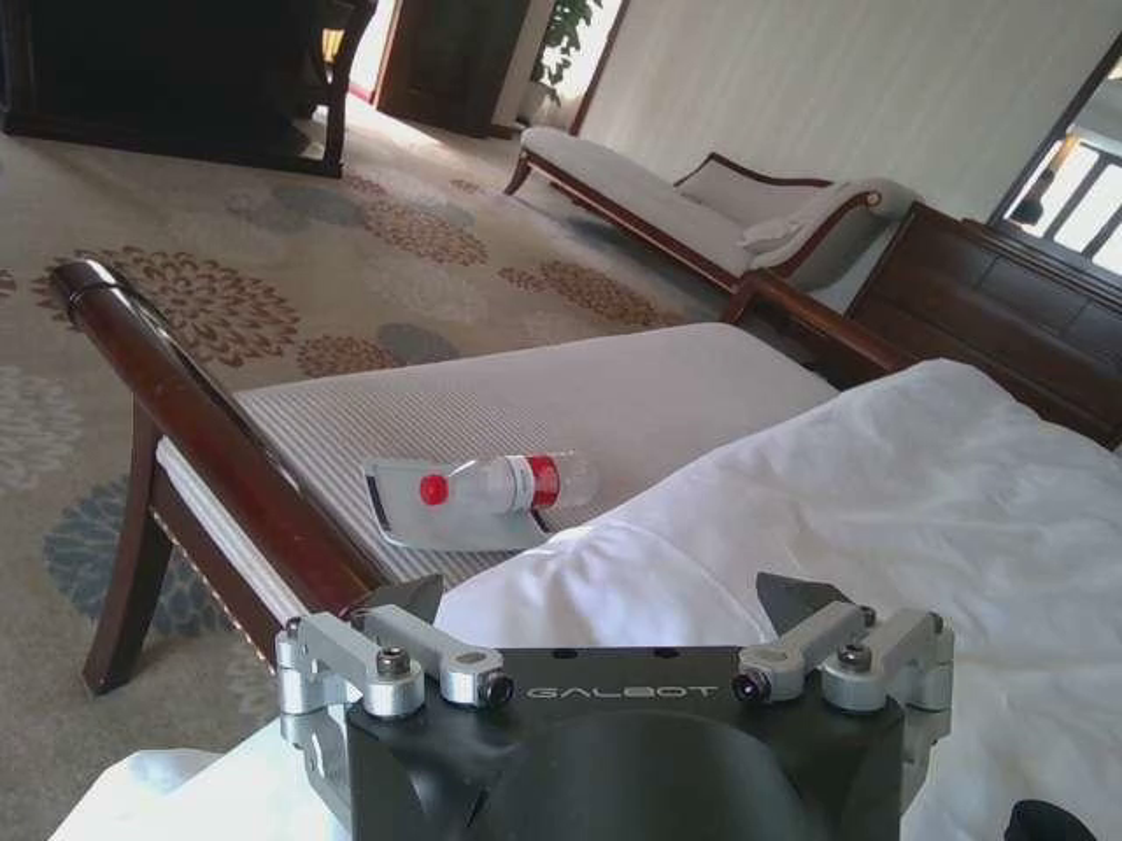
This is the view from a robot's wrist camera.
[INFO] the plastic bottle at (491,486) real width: 59 mm
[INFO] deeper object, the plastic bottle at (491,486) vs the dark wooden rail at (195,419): the plastic bottle
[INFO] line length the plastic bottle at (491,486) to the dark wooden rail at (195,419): 310 mm
